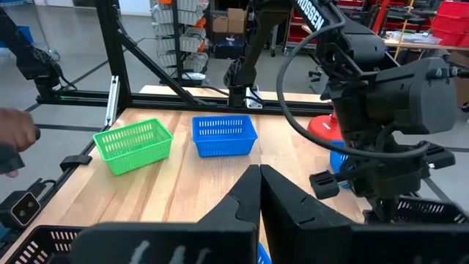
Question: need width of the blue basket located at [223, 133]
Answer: 16.0 cm

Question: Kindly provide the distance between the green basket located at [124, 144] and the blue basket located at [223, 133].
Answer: 25.0 cm

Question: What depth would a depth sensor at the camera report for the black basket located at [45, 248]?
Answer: 34.9 cm

